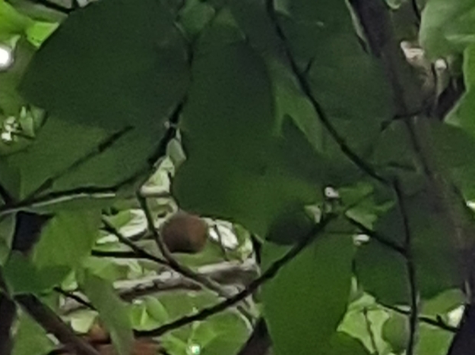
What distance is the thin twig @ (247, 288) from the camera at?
Approximately 4.8 ft.
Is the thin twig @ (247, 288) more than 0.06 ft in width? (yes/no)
No.
